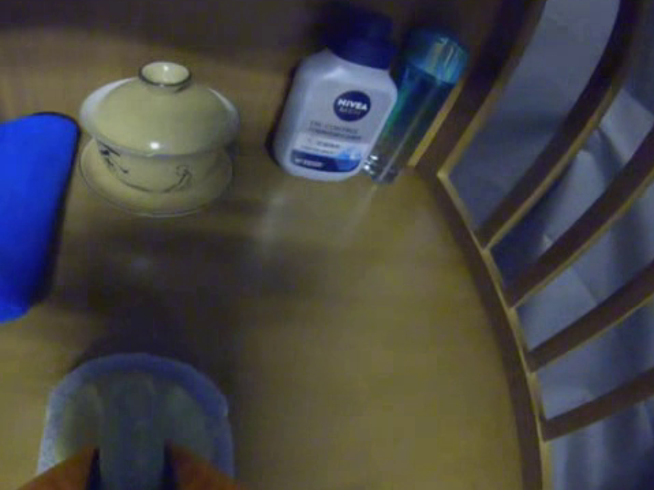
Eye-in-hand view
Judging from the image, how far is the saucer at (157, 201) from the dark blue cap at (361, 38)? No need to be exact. 158 millimetres
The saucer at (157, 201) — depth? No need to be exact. 231 millimetres
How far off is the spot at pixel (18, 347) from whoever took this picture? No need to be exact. 161 millimetres
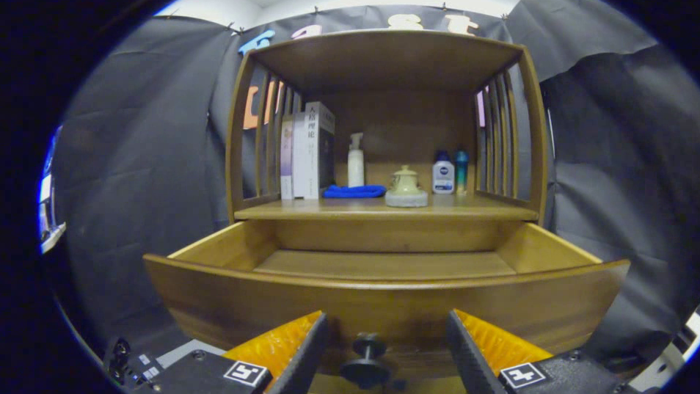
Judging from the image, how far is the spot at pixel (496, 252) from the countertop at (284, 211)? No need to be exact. 422 millimetres
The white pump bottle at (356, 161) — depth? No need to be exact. 662 millimetres
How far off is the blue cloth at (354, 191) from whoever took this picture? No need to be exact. 569 millimetres
